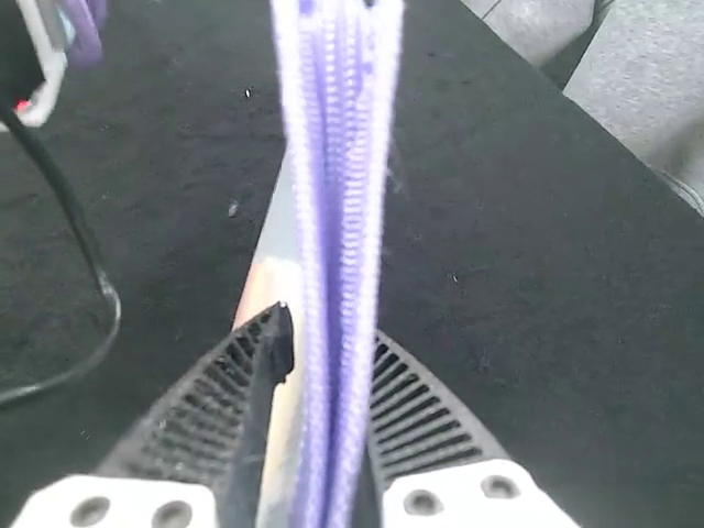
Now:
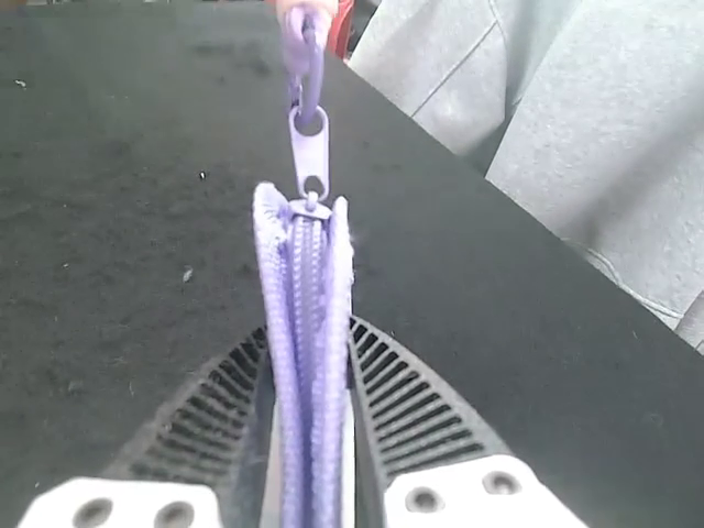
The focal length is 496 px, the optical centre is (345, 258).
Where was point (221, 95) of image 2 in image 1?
out of view
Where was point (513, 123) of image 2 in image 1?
[602, 28]
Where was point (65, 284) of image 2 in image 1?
[107, 216]
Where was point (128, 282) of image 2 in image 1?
[172, 215]
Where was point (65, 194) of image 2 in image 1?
[103, 114]
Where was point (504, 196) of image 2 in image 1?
[590, 116]
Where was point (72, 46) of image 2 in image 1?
out of view
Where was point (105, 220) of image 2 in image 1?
[146, 145]
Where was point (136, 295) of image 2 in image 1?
[181, 230]
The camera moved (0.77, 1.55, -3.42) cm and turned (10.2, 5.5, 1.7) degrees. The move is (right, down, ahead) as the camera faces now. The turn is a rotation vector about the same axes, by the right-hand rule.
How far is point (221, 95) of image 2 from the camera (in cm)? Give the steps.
In image 1: out of view, so can't triangulate
Depth ≈ 52.5 cm
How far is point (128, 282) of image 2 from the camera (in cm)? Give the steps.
In image 1: (172, 215)
Lens distortion: small
Corrected for the turn = (172, 215) rotated by (-10.2, -5.5, -1.7) degrees = (116, 310)
Disparity in y = 310 − 282 = 28 px
Pixels from centre = 310 − 258 = 52 px
Depth = (focal length × move down − pixels from centre × move ahead) ÷ disparity = (496 × 1.55 − 52 × (-3.42)) ÷ 28 = (768.8 − (-177.84)) ÷ 28 = 946.64 ÷ 28 = 33.8 cm
